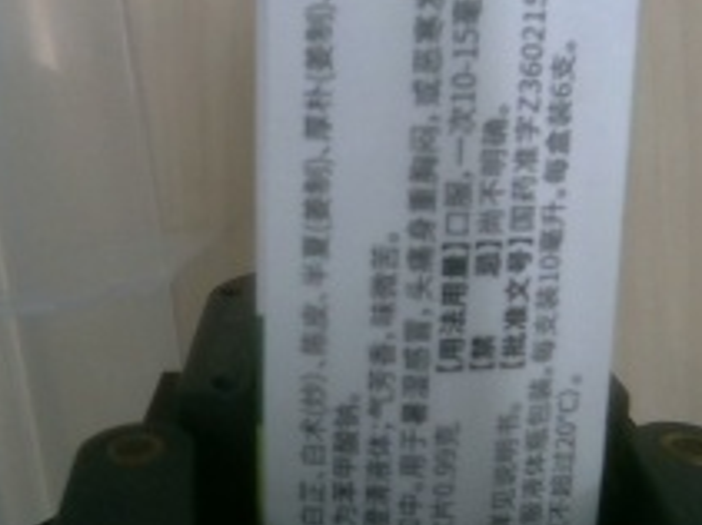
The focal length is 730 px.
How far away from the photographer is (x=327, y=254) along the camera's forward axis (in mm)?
62

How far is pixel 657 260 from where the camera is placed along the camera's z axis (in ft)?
0.63

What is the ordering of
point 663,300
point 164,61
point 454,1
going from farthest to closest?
point 663,300, point 164,61, point 454,1

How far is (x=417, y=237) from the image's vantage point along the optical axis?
0.205ft

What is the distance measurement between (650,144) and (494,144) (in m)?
0.14

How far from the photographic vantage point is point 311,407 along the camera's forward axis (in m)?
0.06

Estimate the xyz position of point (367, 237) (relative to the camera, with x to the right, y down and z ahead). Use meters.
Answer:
(0.001, -0.002, 0.062)

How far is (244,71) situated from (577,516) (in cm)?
13.4

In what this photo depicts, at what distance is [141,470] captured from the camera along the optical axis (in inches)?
2.67

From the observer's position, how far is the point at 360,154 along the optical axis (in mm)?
61

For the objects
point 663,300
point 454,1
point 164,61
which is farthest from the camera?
point 663,300

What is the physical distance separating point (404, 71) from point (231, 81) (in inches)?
4.76

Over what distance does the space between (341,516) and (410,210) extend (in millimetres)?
29

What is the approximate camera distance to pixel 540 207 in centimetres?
6.3

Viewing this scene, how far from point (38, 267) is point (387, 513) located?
0.447 feet

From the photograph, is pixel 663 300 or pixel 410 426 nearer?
pixel 410 426

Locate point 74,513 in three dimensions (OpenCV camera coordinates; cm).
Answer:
(-2.4, 2.2, 6.1)

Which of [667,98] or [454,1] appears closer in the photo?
[454,1]

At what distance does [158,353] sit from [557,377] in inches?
5.34

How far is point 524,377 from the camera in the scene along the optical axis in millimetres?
65

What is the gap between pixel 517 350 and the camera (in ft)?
0.21

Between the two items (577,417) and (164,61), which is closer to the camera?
(577,417)

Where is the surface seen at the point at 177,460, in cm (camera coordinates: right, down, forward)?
(-1.7, 1.9, 7.0)
